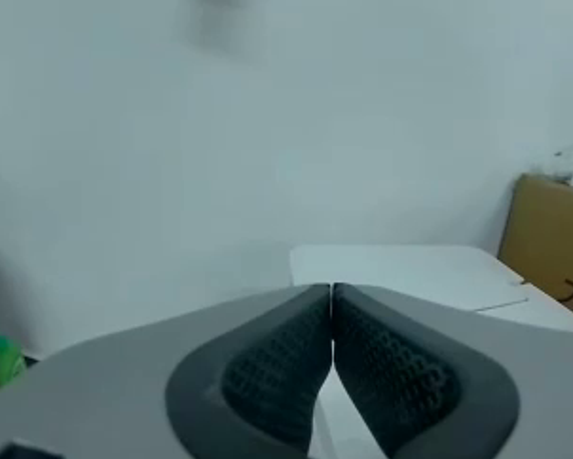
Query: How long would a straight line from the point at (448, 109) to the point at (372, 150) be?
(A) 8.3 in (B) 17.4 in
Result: (A) 8.3 in
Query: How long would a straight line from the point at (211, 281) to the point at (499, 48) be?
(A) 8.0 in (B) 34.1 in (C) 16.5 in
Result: (B) 34.1 in
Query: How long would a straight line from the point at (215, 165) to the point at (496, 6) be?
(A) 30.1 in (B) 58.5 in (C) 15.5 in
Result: (A) 30.1 in
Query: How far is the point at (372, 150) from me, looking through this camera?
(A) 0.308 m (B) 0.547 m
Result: (B) 0.547 m
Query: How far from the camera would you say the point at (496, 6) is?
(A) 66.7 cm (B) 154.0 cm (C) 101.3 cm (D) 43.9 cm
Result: (D) 43.9 cm
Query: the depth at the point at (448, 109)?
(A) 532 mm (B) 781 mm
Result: (A) 532 mm
